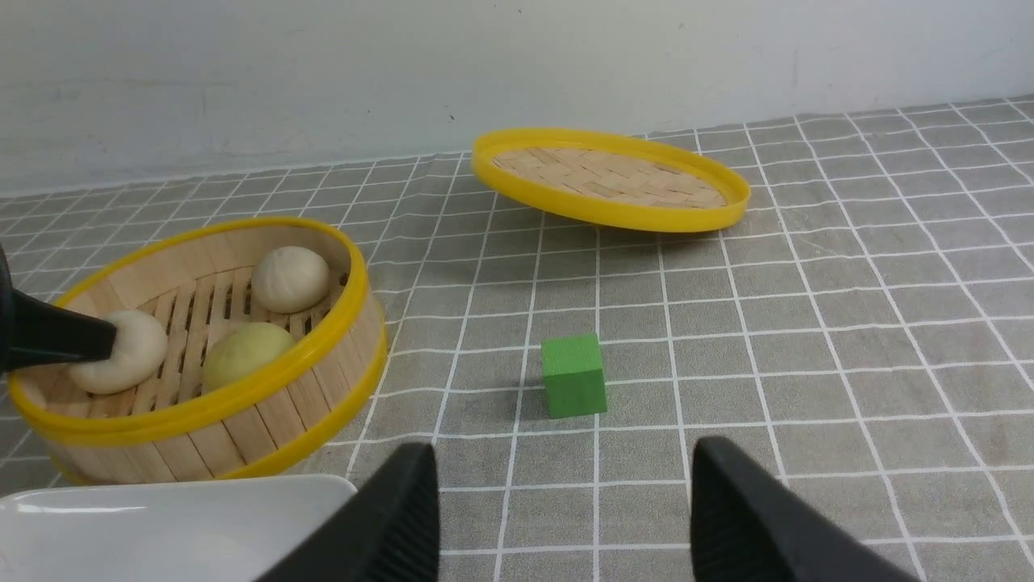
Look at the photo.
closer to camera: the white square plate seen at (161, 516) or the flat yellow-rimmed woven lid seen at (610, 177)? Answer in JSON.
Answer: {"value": "white square plate"}
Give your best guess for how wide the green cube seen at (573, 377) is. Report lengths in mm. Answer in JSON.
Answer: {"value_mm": 34}
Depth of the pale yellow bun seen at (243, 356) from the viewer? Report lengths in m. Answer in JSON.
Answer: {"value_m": 0.422}
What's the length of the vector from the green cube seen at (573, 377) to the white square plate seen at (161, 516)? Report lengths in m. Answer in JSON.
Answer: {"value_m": 0.235}
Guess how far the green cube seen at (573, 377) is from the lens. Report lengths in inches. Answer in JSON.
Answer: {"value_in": 16.3}
